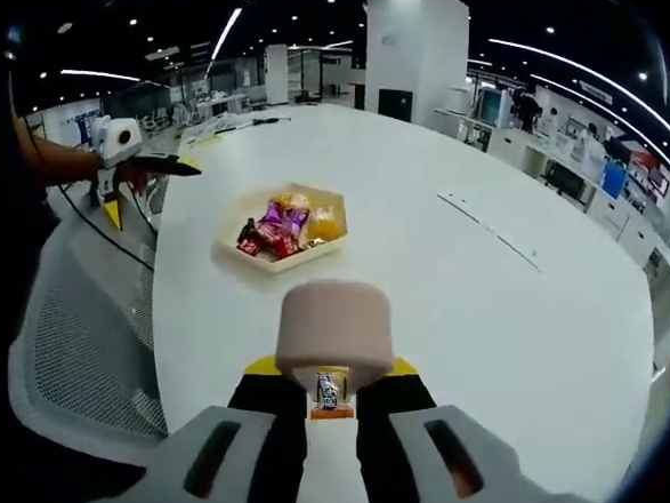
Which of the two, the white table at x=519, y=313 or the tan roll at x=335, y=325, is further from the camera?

The white table.

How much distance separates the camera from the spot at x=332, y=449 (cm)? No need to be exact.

~16 centimetres.

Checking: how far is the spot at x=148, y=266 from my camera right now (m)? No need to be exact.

~0.34 metres.

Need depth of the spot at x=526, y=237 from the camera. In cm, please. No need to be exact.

~39 centimetres.

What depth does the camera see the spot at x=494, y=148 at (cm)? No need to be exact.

~179 centimetres.

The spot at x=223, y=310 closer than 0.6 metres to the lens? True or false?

True.

